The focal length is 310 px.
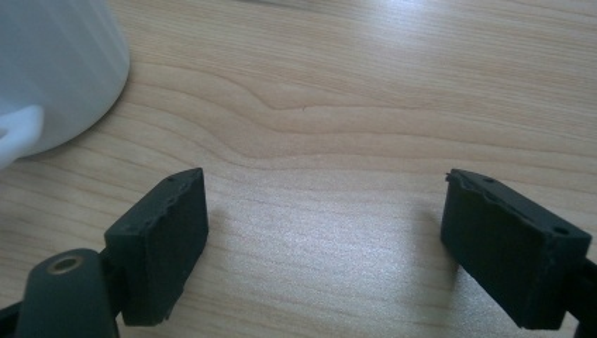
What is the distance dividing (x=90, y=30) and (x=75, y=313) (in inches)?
3.96

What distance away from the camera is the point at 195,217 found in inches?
3.19

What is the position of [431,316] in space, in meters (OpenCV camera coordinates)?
(0.041, 0.045, 0.093)

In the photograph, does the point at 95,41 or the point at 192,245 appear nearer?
the point at 192,245

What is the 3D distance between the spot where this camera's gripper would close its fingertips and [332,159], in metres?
0.013

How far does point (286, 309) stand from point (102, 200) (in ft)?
0.251

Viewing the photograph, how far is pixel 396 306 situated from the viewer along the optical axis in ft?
0.310

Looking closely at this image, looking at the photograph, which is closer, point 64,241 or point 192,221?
point 192,221

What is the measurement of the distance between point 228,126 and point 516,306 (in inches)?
4.24

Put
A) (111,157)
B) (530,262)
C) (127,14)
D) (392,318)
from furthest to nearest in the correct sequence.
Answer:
(127,14), (111,157), (392,318), (530,262)

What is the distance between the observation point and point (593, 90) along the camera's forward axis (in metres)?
0.135

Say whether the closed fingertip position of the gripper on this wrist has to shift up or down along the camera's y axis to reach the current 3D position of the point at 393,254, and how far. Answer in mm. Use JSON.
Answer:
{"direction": "down", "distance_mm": 22}

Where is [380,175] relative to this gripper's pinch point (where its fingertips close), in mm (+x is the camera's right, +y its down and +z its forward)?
(22, -4, 3)

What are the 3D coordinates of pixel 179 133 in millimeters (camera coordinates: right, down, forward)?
(-48, -14, 124)

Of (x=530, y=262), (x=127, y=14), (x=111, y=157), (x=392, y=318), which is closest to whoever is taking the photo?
(x=530, y=262)

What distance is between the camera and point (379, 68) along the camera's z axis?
0.141 meters

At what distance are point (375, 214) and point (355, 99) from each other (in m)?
0.052

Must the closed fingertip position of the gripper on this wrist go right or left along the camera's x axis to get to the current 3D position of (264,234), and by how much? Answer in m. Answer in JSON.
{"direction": "left", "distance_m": 0.020}

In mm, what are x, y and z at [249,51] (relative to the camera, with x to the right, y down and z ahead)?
(-23, -56, 146)

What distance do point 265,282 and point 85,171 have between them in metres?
0.081

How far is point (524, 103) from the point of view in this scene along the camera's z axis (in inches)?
5.19

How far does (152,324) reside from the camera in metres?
0.064

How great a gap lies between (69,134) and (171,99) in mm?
40

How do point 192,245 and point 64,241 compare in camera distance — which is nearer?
point 192,245

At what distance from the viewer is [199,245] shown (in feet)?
0.291

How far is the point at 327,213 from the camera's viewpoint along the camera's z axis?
109mm

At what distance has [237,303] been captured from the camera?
95 millimetres
